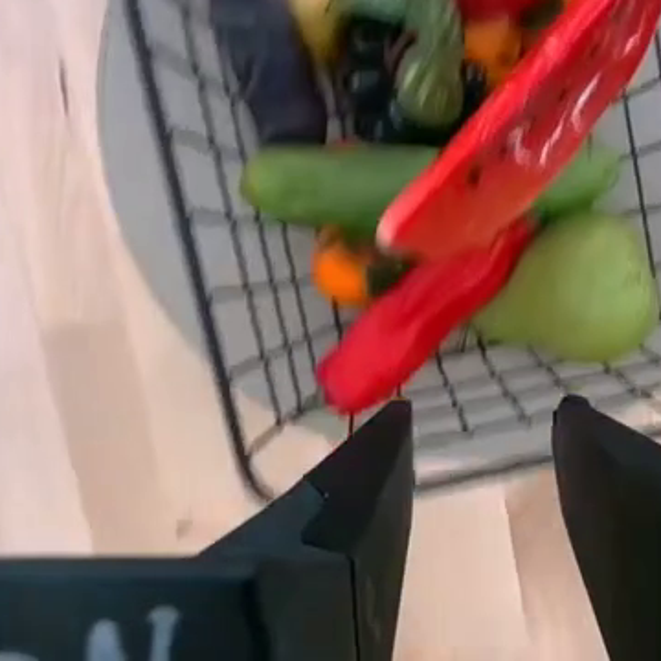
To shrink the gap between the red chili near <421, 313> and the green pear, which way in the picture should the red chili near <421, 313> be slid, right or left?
right

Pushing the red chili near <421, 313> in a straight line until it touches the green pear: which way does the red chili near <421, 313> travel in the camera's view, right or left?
right

